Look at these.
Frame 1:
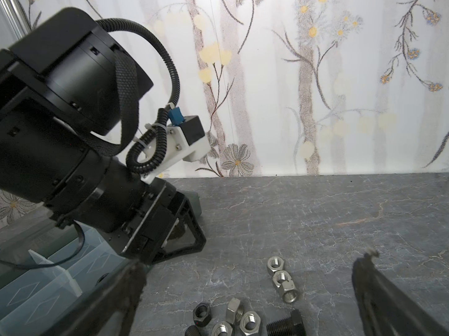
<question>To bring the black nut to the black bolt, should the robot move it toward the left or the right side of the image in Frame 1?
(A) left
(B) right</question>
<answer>B</answer>
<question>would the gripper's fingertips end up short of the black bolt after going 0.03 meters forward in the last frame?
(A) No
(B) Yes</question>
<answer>B</answer>
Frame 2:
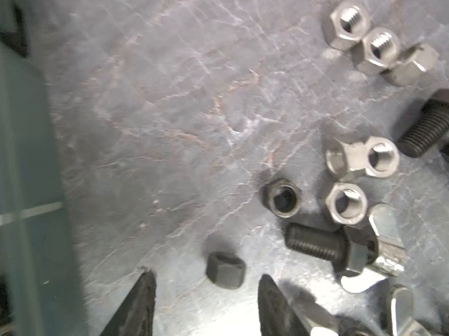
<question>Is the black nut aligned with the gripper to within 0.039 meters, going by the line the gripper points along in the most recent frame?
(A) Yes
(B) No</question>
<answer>A</answer>
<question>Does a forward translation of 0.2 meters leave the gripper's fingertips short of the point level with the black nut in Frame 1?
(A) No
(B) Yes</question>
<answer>A</answer>
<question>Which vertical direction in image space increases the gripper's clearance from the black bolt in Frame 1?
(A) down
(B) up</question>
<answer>B</answer>
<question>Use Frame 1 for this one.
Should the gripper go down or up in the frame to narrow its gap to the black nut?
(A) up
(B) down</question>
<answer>B</answer>
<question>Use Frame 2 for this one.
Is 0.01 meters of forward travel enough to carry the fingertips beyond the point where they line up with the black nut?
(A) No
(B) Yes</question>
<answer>A</answer>
